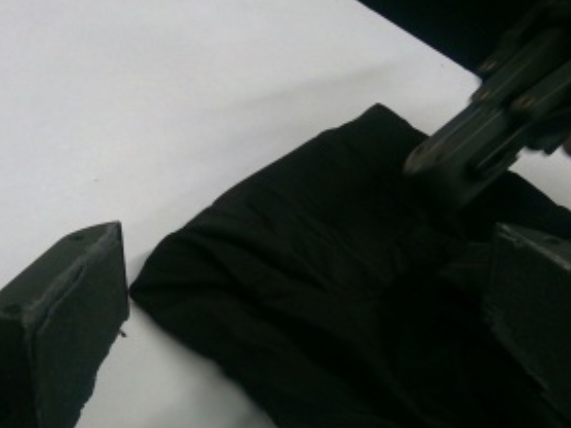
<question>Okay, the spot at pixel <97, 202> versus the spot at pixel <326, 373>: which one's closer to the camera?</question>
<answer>The spot at pixel <326, 373>.</answer>
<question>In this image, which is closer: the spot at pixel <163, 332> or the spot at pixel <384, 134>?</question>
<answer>The spot at pixel <163, 332>.</answer>
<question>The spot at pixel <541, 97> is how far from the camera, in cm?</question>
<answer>16.3 centimeters.</answer>
